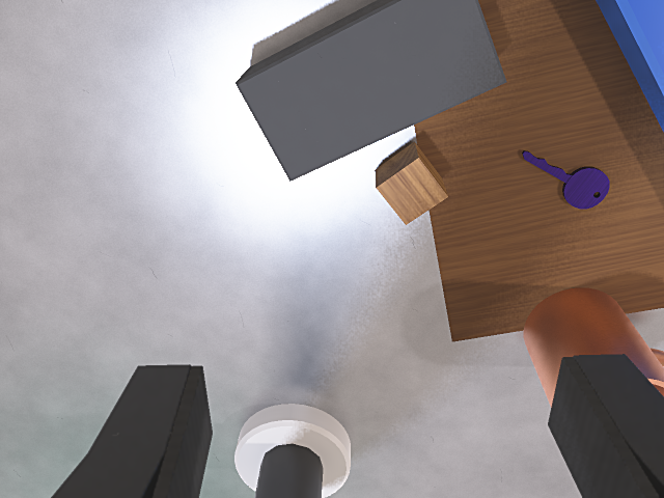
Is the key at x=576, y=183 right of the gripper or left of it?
Right.
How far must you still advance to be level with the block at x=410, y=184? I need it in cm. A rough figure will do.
~22 cm.
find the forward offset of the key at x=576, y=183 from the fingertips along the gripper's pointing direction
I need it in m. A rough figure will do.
~0.24 m.
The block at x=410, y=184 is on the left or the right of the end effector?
Right.
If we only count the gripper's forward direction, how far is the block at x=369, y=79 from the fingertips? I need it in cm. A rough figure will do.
~21 cm.
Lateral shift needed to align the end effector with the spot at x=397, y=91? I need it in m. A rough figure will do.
Right by 0.03 m.
